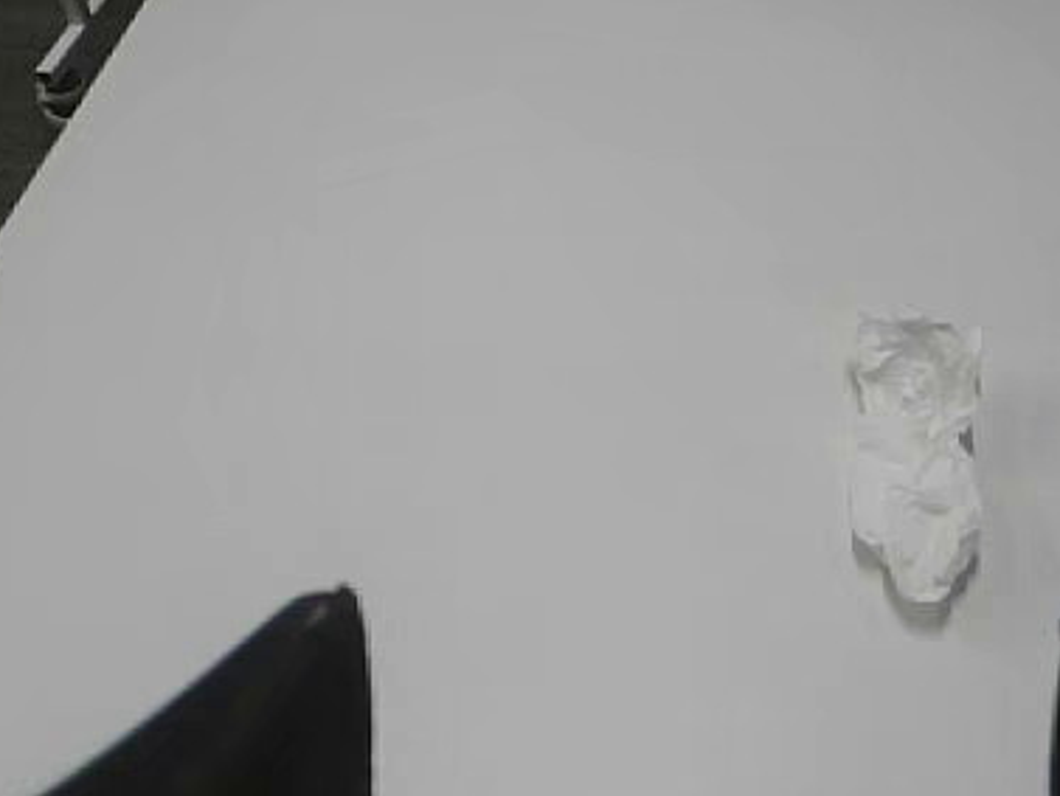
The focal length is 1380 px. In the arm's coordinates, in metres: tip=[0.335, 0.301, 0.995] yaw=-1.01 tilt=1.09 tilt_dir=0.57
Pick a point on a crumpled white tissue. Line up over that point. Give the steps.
Crumpled white tissue: at (912, 454)
Going straight down, the gripper lands: below the picture
Error right in the picture ≈ 0.062 m
Error up in the picture ≈ 0.184 m
Picture right, in the arm's axes = (cos(yaw), sin(yaw)) = (cos(-1.01), sin(-1.01)) = (0.532, -0.847)
Picture up, in the arm's axes = (-sin(yaw), cos(yaw)) = (0.847, 0.532)
Move = error right * picture right + error up * picture up = 0.062 * (0.532, -0.847) + 0.184 * (0.847, 0.532) = (0.189, 0.045) m
Goal = tip + move = (0.335, 0.301) + (0.189, 0.045) = (0.524, 0.346) m
Distance to move = sqrt(0.189^2 + 0.045^2) = 0.194 m
Already lined up (within 0.02 m)? 0.194 >= 0.02, so no
